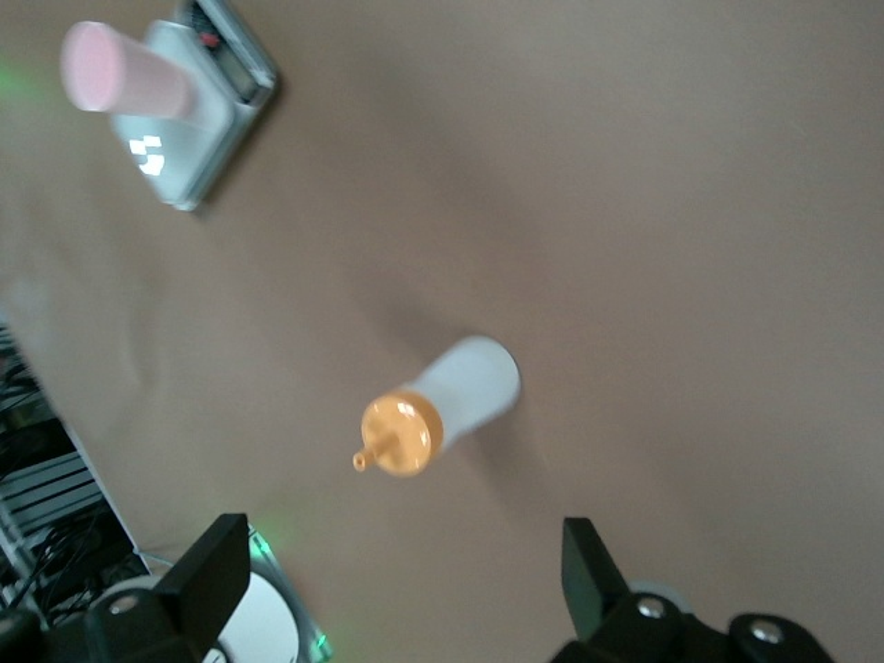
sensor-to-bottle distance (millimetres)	394
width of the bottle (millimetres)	53
